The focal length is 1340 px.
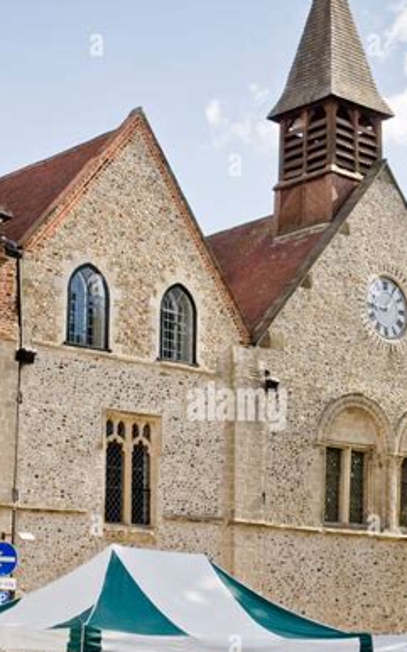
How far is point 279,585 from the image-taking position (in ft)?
89.7

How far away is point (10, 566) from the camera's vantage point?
1816cm

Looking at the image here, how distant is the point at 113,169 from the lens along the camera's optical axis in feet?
86.8

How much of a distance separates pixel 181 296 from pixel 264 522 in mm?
4909

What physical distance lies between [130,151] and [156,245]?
193 centimetres

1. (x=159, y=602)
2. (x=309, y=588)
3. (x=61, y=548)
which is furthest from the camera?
(x=309, y=588)

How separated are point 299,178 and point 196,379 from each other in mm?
8564

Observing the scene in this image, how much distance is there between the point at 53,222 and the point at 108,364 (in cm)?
279

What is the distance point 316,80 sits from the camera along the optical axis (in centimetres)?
3383

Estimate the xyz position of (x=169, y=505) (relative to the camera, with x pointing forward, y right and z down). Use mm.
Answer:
(25798, -658, 3477)

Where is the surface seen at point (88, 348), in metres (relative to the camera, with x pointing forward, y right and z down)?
(24.94, -2.13, 0.43)

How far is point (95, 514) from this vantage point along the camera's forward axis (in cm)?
2439

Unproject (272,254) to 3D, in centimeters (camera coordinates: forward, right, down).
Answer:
(3280, 168, -173)

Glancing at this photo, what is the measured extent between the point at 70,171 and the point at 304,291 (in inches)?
236

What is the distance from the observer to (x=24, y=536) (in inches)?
908

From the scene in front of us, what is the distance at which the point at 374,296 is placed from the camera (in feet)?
103

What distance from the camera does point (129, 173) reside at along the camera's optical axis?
26727 millimetres

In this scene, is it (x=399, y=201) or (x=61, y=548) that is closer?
(x=61, y=548)

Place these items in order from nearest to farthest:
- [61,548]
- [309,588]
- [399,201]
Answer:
1. [61,548]
2. [309,588]
3. [399,201]

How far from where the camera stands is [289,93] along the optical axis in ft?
113

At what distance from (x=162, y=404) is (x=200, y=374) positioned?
1289 millimetres

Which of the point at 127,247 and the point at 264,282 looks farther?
the point at 264,282

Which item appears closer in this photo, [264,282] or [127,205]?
[127,205]
